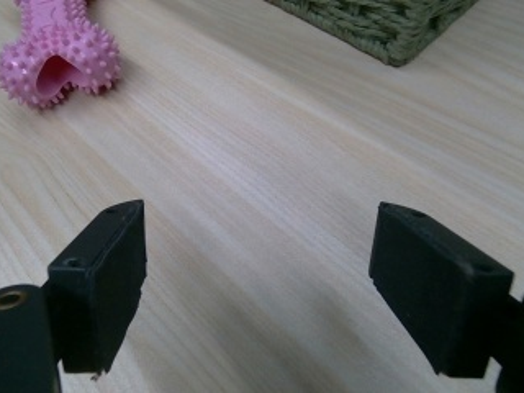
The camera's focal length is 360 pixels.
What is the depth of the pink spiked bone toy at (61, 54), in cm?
16.0
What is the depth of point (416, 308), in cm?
7.8
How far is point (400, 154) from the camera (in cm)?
15.1
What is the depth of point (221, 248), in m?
0.14
